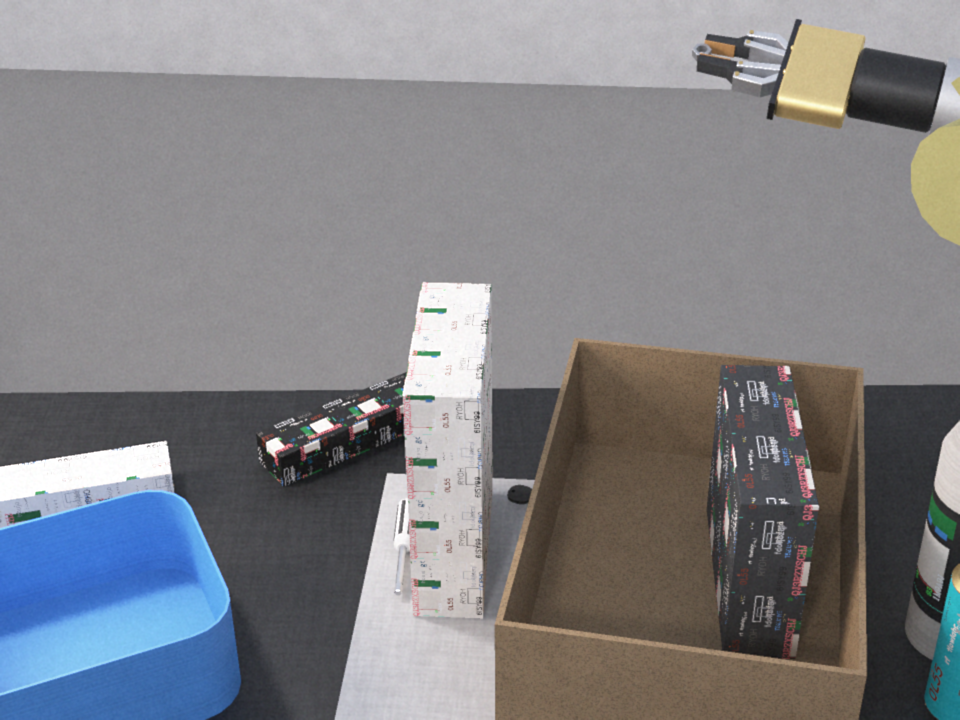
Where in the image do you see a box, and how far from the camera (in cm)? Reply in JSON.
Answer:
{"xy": [760, 511], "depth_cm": 111.6}

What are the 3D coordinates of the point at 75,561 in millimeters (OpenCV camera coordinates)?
(-340, 169, 1257)

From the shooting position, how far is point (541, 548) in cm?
126.0

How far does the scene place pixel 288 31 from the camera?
14.296 ft

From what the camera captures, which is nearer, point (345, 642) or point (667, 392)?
point (345, 642)

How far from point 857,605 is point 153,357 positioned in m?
2.337

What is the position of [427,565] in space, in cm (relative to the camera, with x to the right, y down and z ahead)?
(-4.3, 16.7, 121.5)

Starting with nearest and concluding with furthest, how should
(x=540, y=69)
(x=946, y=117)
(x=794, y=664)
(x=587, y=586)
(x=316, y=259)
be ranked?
(x=794, y=664) → (x=587, y=586) → (x=946, y=117) → (x=316, y=259) → (x=540, y=69)

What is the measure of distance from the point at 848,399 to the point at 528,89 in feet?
10.220

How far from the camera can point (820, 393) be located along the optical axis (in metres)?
1.352

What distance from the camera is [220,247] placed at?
11.812 feet

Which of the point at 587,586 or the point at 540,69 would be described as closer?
the point at 587,586

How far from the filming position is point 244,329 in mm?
3299

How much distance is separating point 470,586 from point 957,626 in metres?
0.381

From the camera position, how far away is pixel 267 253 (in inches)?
140.73

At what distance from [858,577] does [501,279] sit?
2392 mm

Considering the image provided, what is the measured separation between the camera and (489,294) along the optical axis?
123.8cm

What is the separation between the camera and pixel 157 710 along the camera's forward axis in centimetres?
113.1
